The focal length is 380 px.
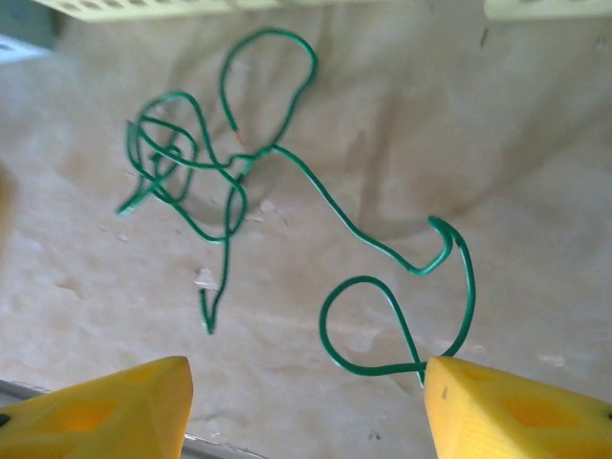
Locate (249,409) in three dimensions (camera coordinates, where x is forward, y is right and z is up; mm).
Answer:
(211, -32, -99)

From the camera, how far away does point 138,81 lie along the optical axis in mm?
212

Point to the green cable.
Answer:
[234,167]

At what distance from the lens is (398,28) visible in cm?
16.0

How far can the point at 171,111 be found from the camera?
0.21 meters

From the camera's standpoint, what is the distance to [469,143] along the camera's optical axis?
0.509 ft

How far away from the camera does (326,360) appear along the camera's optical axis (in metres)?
0.19

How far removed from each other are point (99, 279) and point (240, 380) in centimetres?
11.4

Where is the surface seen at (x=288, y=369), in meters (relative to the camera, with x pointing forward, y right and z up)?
(0.199, -0.009, -0.072)

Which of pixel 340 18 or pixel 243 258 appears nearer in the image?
pixel 340 18

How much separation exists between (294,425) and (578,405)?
163 millimetres

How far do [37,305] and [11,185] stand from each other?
0.09 metres

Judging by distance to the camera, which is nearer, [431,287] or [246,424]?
[431,287]

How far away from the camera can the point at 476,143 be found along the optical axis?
6.08 inches

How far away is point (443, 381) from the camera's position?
8.3cm

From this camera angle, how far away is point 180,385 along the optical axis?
8.6 centimetres

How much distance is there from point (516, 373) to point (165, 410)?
14.6 centimetres
